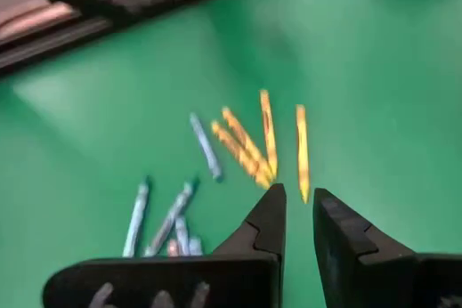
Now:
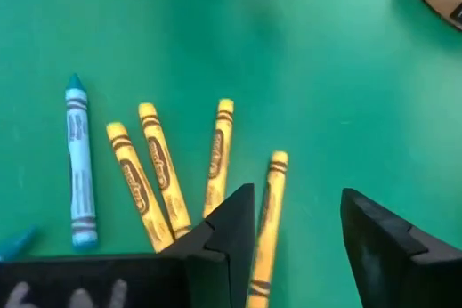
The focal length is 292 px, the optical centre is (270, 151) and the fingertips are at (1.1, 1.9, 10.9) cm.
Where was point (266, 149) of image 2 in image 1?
[293, 105]
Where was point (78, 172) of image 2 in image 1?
[206, 148]
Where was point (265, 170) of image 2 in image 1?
[294, 118]
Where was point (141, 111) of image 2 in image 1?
[223, 114]
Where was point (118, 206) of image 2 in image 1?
[227, 159]
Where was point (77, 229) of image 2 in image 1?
[213, 173]
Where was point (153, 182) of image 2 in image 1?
[239, 144]
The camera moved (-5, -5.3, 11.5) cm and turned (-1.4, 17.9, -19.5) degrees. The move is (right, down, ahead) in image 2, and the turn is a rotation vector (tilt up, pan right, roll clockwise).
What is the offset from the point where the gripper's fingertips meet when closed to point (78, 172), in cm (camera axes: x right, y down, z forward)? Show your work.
In image 1: (206, 148)
Lens distortion: small
Corrected for the turn = (206, 148) rotated by (1.4, -17.9, 19.5) degrees = (108, 99)
Parallax in y = 99 - 172 = -73 px
Pixels from centre = 99 - 151 = -52 px
Depth = (focal length · move down - pixels from centre · move ahead) / parallax = (292 · (-5.3) - (-52) · 11.5) / (-73) = (-1547.6 - (-598)) / (-73) = -949.6 / (-73) = 13.0 cm
Right of the camera ≈ -8.7 cm
Down from the camera ≈ 0.9 cm
Offset = (right, down, depth) - fingertips = (-8.7, 0.9, 13.0) - (1.1, 1.9, 10.9) = (-9.8, -1.0, 2.1) cm
Is that point where the fingertips would close? no
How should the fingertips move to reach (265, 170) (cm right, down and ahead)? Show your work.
In image 1: (294, 118)
Lens distortion: small
Corrected for the turn = (294, 118) rotated by (1.4, -17.9, 19.5) degrees = (215, 105)
Parallax in y = 105 - 170 = -65 px
Pixels from centre = 105 - 151 = -46 px
Depth = (focal length · move down - pixels from centre · move ahead) / parallax = (292 · (-5.3) - (-46) · 11.5) / (-65) = (-1547.6 - (-529)) / (-65) = -1018.6 / (-65) = 15.7 cm
Right of the camera = (x - centre x) · depth / focal length = (265 - 270) · 15.7 / 292 = -0.3 cm
Down from the camera = (y - centre y) · depth / focal length = (170 - 151) · 15.7 / 292 = 1.0 cm
Offset = (right, down, depth) - fingertips = (-0.3, 1.0, 15.7) - (1.1, 1.9, 10.9) = (-1.4, -0.9, 4.8) cm
Is that point where the fingertips would close? no
